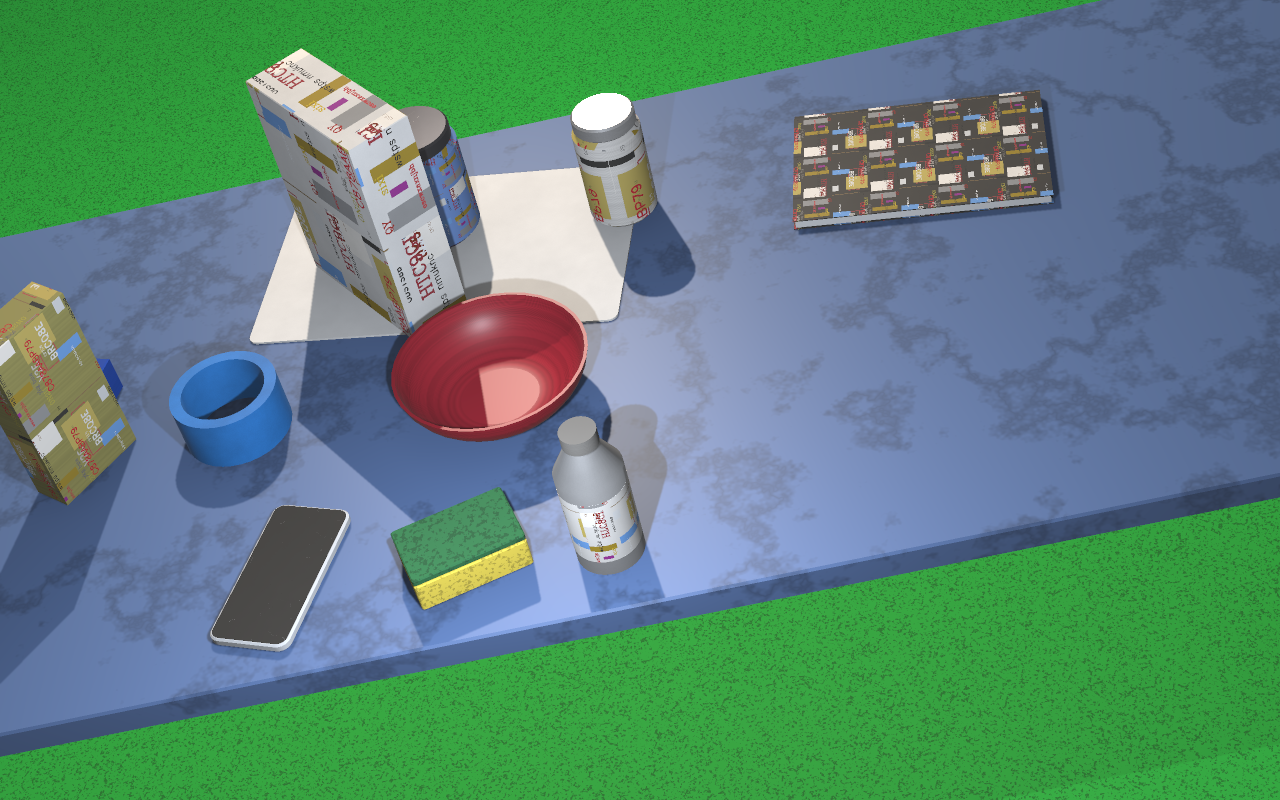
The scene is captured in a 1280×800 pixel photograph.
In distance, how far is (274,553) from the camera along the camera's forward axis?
1674mm

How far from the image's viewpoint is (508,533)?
63.11 inches

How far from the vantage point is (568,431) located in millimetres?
1529

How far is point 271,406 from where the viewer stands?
1.76 metres

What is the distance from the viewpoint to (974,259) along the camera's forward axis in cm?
178.8

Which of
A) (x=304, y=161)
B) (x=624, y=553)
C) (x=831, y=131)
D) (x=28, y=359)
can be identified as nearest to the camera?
(x=624, y=553)

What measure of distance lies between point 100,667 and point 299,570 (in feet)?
0.58

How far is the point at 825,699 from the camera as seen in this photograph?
2606mm

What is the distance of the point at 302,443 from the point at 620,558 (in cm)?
34.9

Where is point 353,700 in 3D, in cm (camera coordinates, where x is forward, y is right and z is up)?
(275.0, -39.0, -40.9)

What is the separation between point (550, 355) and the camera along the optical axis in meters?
1.78

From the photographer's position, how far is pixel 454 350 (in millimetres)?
1801

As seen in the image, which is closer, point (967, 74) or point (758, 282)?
point (758, 282)

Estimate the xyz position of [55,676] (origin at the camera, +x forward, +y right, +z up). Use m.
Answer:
(1.631, -0.472, -0.223)

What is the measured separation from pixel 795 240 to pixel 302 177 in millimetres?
452

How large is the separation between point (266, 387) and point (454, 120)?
6.538ft

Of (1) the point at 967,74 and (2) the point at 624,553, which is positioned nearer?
(2) the point at 624,553
